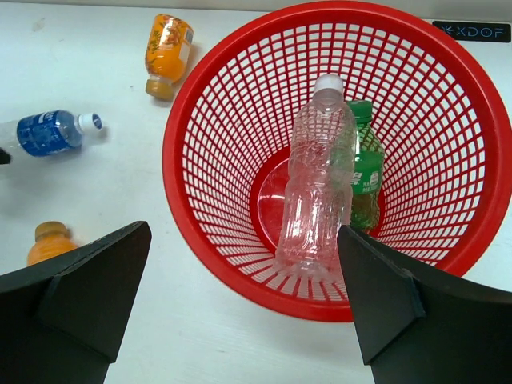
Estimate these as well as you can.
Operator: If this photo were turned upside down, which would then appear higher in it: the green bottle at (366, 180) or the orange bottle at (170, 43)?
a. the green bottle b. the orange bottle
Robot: a.
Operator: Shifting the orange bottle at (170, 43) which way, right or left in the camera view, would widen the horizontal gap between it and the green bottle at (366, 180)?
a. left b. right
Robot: a.
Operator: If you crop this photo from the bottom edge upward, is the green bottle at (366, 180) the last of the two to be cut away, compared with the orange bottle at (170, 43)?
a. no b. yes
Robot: a.
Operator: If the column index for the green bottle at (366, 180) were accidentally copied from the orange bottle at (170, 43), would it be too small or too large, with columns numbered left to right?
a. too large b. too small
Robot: b.
